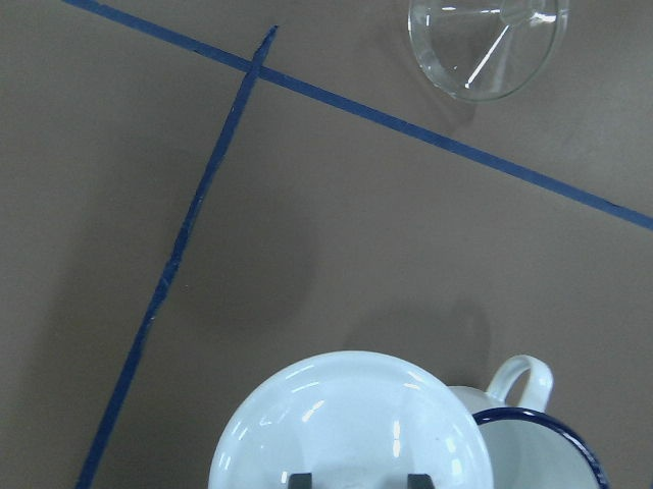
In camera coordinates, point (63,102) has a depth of 14.6 inches.
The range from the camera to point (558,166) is 14.7 inches.
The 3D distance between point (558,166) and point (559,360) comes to 5.9 inches.
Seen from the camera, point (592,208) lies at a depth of 14.6 inches.
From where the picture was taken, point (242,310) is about 14.0 inches away.
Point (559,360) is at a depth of 14.1 inches.
